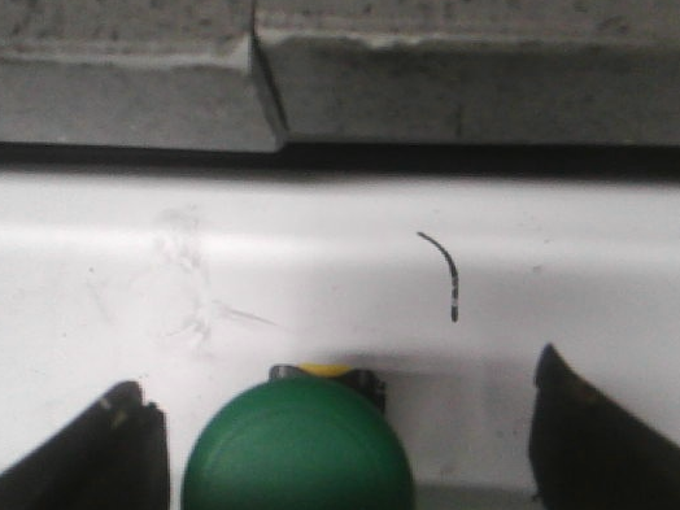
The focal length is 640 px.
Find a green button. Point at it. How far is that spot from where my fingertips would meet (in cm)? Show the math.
Where the fingertips would meet: at (348, 423), depth ≈ 11.7 cm
Green button: at (300, 484), depth ≈ 10.0 cm
Ahead = object depth - fingertip depth = 10.0 - 11.7 = -1.7 cm
Right of the fingertips ≈ -0.8 cm
Down from the fingertips ≈ 0.5 cm
Straight-line distance = √(ahead² + right² + down²) = √((-1.7)² + (-0.8)² + 0.5²) = 1.9 cm
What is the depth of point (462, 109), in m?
0.120
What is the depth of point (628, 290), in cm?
18.0
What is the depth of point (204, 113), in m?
0.118
